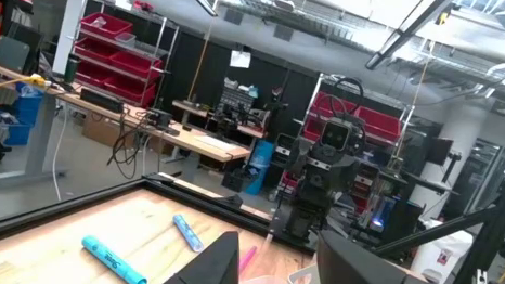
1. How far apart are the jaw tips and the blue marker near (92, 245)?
42.7 cm.
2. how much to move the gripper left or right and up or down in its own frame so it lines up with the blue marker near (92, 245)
Left 22.1 cm / down 17.7 cm.
